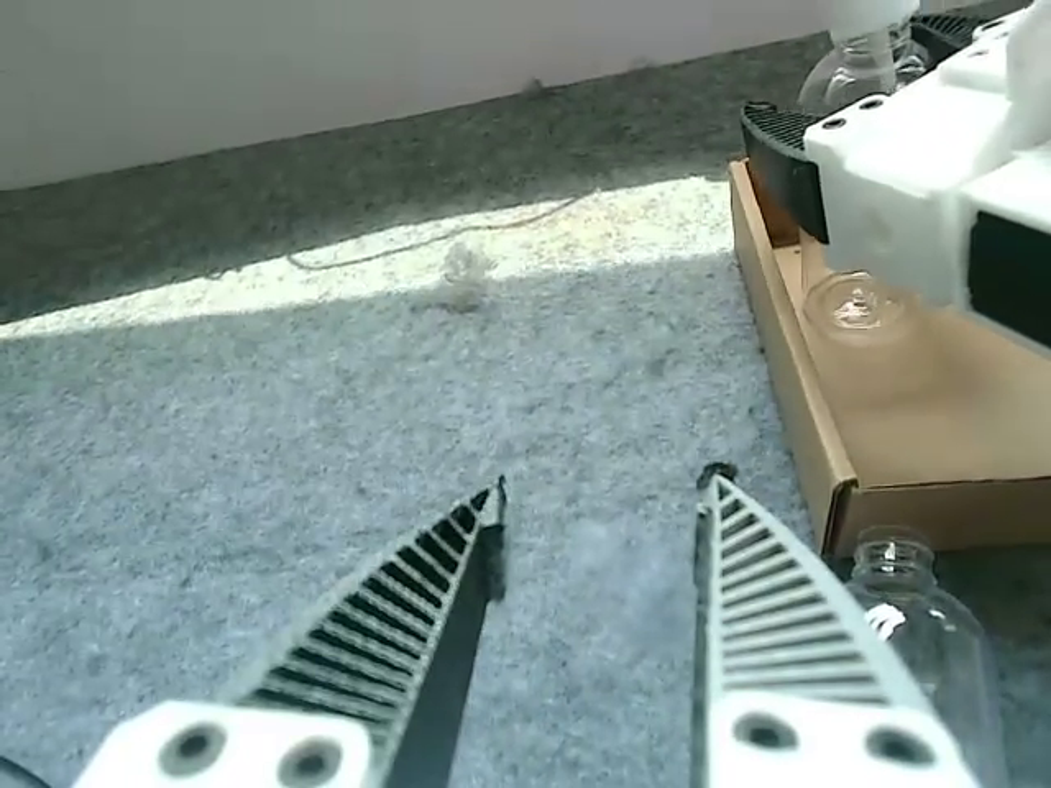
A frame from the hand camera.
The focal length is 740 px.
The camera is 21.5 centimetres above the floor.
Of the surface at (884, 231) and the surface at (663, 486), the surface at (663, 486) is lower.
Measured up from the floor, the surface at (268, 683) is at 13.5 centimetres.
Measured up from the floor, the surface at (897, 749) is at 12.9 centimetres.
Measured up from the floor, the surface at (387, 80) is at 2.1 centimetres.
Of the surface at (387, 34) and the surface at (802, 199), the surface at (387, 34) is lower.
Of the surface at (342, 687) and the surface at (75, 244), the surface at (75, 244) is lower.
